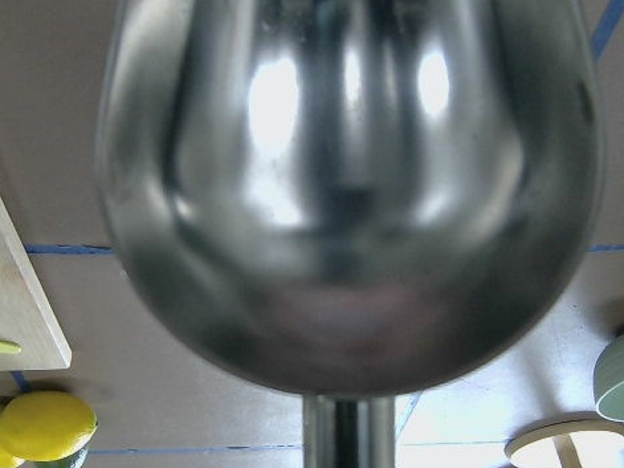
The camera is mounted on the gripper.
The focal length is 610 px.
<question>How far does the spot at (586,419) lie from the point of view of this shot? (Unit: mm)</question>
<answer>753</answer>
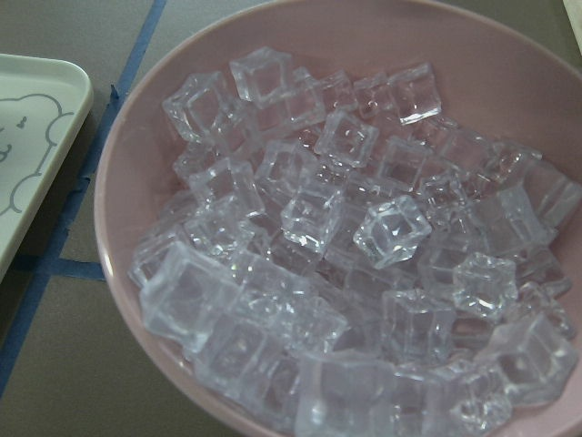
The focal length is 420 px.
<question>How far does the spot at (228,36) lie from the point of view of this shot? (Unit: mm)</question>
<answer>195</answer>
